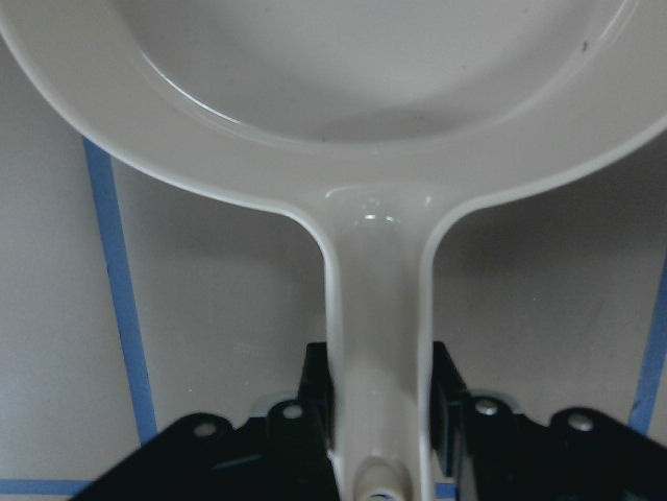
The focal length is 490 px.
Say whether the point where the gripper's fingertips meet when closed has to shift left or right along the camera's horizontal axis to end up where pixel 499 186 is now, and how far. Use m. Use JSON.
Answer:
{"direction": "right", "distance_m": 0.034}

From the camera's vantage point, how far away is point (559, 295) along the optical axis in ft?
0.697

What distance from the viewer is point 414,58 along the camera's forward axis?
0.183 meters

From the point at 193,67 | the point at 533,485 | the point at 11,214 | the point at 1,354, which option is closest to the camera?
the point at 533,485

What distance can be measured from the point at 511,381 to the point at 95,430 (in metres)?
0.201

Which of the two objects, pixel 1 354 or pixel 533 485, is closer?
pixel 533 485

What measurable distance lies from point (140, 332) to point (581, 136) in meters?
0.193

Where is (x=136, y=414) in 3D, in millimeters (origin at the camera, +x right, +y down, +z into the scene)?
(-99, 80, 234)

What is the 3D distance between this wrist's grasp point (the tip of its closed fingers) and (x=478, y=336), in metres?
0.078

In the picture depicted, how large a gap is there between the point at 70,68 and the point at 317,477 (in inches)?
5.45

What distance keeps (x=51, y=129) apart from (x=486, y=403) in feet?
0.615

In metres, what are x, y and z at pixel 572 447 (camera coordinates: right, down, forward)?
(0.047, 0.041, 0.100)

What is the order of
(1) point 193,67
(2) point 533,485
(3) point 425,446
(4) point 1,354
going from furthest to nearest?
(4) point 1,354 → (1) point 193,67 → (3) point 425,446 → (2) point 533,485

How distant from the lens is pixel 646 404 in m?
0.230

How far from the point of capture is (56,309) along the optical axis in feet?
0.712

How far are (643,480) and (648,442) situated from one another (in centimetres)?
1.3

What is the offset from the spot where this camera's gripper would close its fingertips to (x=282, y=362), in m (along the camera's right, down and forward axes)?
(-0.039, 0.014, 0.065)

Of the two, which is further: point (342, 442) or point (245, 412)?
point (245, 412)

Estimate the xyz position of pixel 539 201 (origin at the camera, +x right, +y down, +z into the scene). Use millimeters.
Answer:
(81, -19, 200)

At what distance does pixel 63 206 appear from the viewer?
0.662 feet

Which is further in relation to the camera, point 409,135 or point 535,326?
point 535,326

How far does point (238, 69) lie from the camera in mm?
183

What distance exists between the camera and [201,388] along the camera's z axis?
22.9cm

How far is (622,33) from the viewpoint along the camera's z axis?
163 millimetres

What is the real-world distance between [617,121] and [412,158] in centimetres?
6.7

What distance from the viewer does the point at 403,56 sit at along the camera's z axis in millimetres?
183

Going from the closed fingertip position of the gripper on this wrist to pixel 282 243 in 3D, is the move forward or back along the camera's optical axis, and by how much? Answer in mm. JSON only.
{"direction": "forward", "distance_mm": 47}
